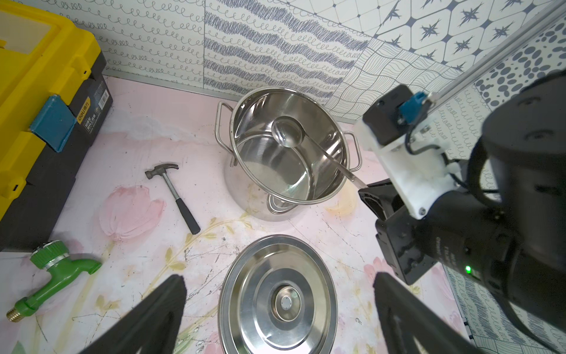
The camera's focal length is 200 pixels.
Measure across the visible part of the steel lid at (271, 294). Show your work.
Actual span ≈ 26.4 cm
Edge pixels: (220, 294), (335, 294)
Span in the image = 335 - 220 = 115 px
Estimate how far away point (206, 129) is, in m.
0.539
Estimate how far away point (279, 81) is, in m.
0.614
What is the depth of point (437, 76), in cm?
65.5
